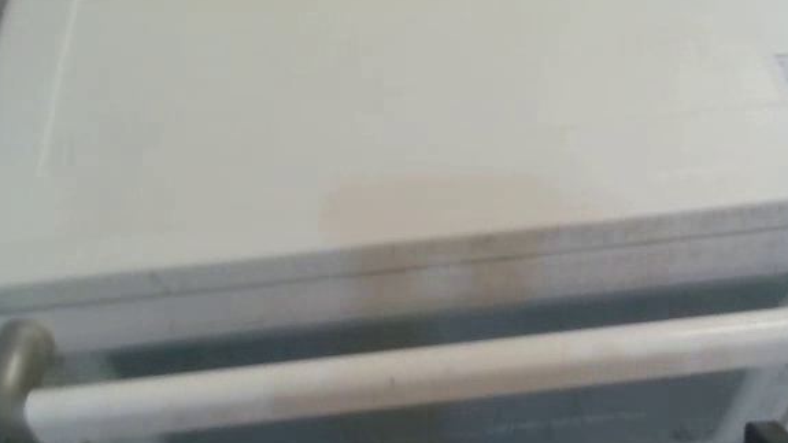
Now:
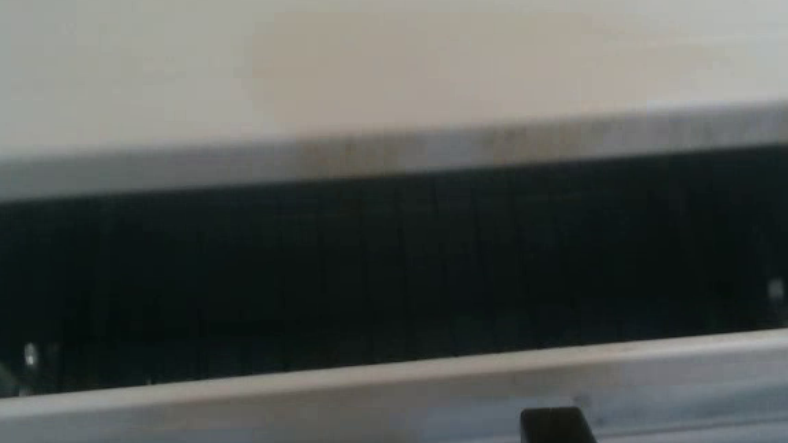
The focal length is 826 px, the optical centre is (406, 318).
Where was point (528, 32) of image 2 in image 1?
[497, 197]
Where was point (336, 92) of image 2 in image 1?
[386, 236]
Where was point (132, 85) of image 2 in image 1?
[271, 237]
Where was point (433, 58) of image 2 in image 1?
[442, 214]
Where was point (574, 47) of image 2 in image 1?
[524, 205]
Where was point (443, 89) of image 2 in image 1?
[447, 232]
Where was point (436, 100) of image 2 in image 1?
[443, 238]
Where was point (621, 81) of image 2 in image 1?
[551, 223]
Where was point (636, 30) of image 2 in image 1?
[560, 194]
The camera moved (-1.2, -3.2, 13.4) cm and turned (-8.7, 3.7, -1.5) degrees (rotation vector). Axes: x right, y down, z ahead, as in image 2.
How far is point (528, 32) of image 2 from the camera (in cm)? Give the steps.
In image 1: (497, 197)
Lens distortion: small
Without the rotation = (497, 197) rotated by (8.7, -3.7, 1.5) degrees = (450, 68)
Shift in x = 450 - 528 = -78 px
Pixels from centre = 450 - 406 = 44 px
Depth = (focal length * move right - pixels from centre * move ahead) / shift = (826 * (-1.2) - 44 * 13.4) / (-78) = (-991.2 - 589.6) / (-78) = -1580.8 / (-78) = 20.3 cm
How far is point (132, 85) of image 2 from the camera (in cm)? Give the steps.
In image 1: (271, 237)
Lens distortion: small
Without the rotation = (271, 237) rotated by (8.7, -3.7, 1.5) degrees = (215, 101)
Shift in x = 215 - 132 = 83 px
Pixels from centre = 215 - 406 = -191 px
Depth = (focal length * move right - pixels from centre * move ahead) / shift = (826 * (-1.2) - (-191) * 13.4) / 83 = (-991.2 - (-2559.4)) / 83 = 1568.2 / 83 = 18.9 cm
